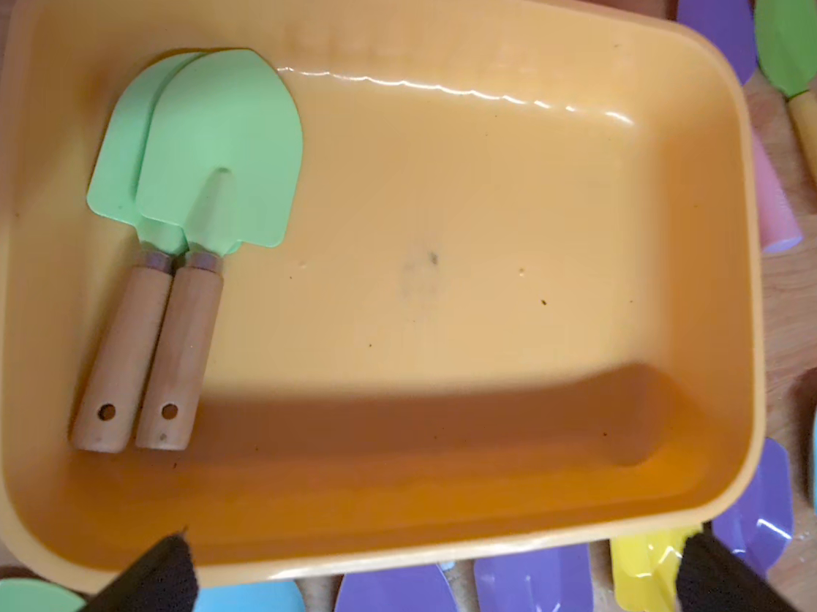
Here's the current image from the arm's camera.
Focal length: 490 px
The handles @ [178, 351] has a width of 2 cm.
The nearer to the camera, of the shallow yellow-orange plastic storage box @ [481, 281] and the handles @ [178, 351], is the handles.
